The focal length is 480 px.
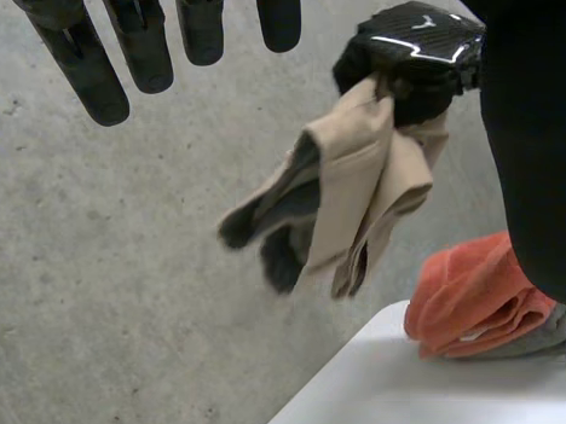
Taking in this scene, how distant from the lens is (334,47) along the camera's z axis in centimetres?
109.5

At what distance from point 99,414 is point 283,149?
1.789 ft

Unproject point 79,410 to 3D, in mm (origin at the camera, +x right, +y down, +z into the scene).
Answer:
(-250, 244, 576)

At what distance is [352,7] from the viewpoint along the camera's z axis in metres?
1.181

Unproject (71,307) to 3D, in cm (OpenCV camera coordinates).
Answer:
(-26.8, 12.2, 60.4)

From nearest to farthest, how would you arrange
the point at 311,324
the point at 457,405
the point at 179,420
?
the point at 457,405 → the point at 179,420 → the point at 311,324

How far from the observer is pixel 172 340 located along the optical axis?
674 millimetres

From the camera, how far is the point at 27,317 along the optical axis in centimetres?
56.9

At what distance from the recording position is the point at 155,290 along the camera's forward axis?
0.678 metres

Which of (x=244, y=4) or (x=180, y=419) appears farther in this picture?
(x=244, y=4)

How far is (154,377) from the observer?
0.643m

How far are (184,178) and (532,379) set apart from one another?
0.553 metres

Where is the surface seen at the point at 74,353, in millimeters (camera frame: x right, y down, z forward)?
(-261, 177, 591)

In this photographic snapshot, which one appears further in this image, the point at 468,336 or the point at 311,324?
the point at 311,324

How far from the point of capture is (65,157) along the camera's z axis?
0.651 metres

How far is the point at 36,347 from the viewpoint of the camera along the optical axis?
0.567m

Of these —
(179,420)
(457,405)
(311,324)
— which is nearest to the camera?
(457,405)

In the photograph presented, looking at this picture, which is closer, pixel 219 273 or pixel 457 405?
pixel 457 405

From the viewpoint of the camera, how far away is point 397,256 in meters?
1.044

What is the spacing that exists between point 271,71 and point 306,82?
0.301ft

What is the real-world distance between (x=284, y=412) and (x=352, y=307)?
0.851ft

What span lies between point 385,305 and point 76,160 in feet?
2.117

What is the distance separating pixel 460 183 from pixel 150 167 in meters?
0.891
